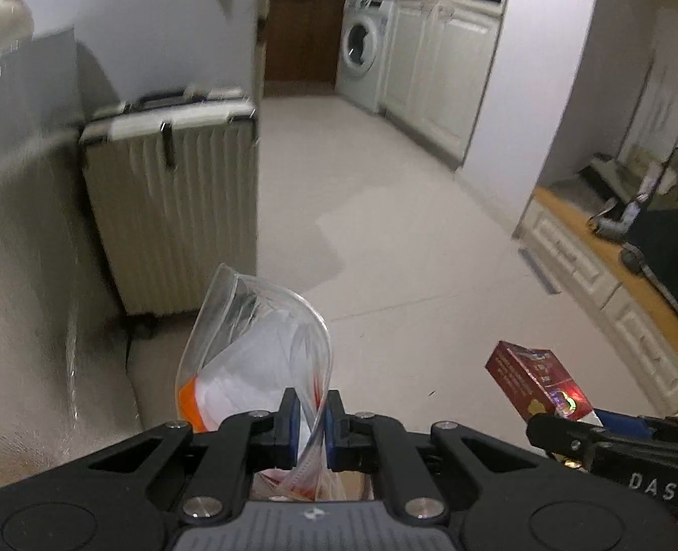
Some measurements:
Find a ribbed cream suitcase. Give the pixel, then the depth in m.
x=173, y=215, 0.688 meters

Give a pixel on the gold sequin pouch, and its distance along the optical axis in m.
This photo doesn't show any gold sequin pouch.

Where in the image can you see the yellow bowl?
I can't see the yellow bowl here.

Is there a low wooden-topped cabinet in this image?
Yes

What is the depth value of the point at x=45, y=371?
0.308 meters

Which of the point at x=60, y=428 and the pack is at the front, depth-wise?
The pack

